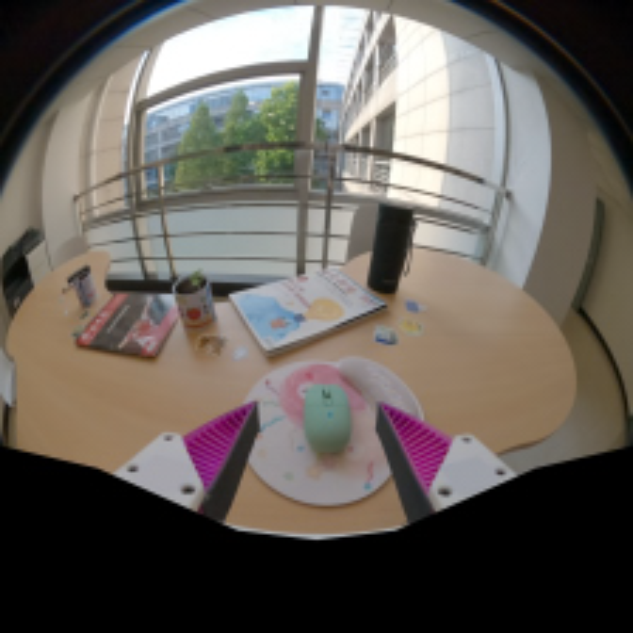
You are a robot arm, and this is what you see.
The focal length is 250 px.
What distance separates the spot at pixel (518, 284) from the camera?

It's about 130.4cm away.

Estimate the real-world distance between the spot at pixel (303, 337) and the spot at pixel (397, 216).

Approximately 31.6cm.

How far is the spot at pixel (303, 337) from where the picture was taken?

About 42.3cm from the camera.

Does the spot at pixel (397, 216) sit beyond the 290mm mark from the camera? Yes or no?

Yes.

